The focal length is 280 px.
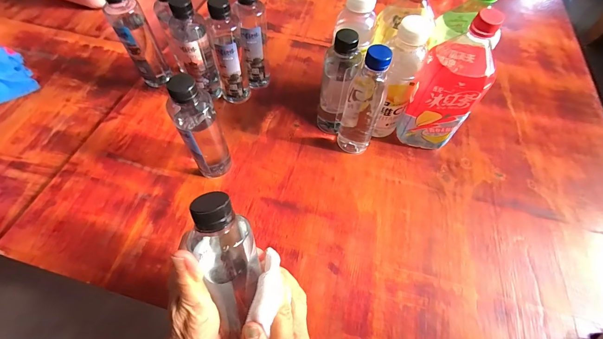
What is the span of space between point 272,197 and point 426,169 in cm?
26.3

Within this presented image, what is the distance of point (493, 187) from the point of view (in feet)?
1.503

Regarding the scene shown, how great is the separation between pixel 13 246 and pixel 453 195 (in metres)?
0.647

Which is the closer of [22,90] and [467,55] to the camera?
[467,55]

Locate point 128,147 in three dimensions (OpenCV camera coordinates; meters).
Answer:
(-0.296, -0.038, 0.483)

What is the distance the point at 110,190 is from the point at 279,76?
365mm

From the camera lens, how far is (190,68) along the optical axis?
0.479 meters

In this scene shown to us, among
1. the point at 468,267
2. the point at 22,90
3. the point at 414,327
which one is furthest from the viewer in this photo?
the point at 22,90

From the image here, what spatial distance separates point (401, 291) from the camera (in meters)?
0.376

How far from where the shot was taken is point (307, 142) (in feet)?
1.634

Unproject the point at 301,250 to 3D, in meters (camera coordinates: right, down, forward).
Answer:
(0.000, 0.115, 0.400)

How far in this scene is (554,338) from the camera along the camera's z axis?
354mm

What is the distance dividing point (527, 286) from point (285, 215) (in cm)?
34.5

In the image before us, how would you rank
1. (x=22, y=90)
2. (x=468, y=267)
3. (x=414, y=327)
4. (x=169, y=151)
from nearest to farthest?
(x=414, y=327), (x=468, y=267), (x=169, y=151), (x=22, y=90)

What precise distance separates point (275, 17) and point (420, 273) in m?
0.636

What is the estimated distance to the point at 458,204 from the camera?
44.4 centimetres

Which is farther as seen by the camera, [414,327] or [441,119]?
[441,119]

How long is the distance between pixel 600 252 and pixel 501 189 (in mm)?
156

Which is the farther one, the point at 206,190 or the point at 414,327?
the point at 206,190

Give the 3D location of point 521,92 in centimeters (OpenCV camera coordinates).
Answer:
(44.2, -15.4, 56.9)

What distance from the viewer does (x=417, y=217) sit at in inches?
16.86

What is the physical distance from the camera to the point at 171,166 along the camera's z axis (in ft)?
1.525

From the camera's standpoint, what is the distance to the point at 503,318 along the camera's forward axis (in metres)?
0.363
